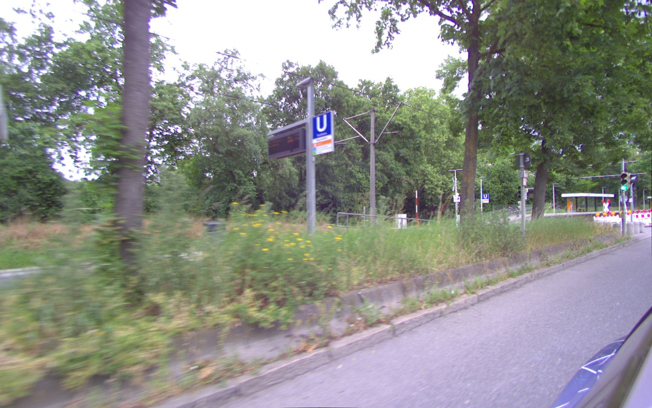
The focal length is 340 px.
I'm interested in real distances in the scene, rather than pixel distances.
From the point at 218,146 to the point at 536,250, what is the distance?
16463 millimetres

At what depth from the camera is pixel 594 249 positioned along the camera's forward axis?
10032 mm

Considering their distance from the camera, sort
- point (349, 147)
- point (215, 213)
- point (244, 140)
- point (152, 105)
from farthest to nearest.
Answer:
point (349, 147)
point (215, 213)
point (244, 140)
point (152, 105)

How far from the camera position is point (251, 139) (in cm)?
1966

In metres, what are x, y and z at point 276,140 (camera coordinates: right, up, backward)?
(-1.25, 1.56, -9.27)

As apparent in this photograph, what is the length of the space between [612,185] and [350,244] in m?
83.7

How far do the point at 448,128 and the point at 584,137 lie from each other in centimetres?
548

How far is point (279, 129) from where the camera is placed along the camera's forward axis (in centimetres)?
930

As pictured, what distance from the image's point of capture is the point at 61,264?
12.1 feet

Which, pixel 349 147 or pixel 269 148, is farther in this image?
pixel 349 147

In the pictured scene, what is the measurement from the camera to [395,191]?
112ft

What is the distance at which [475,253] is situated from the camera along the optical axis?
22.3 feet

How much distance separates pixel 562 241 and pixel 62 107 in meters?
22.9

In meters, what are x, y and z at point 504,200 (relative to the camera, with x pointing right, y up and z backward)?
(25.74, -0.06, -47.52)

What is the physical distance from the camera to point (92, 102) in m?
3.40

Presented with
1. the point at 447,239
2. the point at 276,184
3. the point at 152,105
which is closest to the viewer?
the point at 152,105

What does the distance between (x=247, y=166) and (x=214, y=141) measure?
8.62 ft

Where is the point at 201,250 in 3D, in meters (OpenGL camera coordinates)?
(-1.64, -0.66, -4.58)

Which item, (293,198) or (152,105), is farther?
(293,198)

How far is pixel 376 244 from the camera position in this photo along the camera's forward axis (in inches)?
206

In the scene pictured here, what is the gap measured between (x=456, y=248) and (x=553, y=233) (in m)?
4.97

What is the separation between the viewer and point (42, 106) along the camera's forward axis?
17.6m

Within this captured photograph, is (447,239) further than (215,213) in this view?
No
